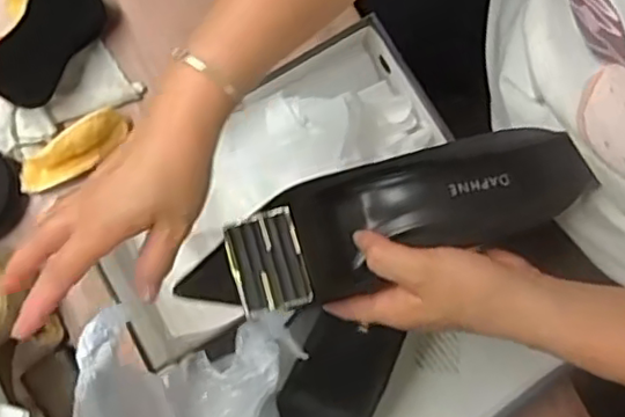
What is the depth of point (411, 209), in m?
0.425
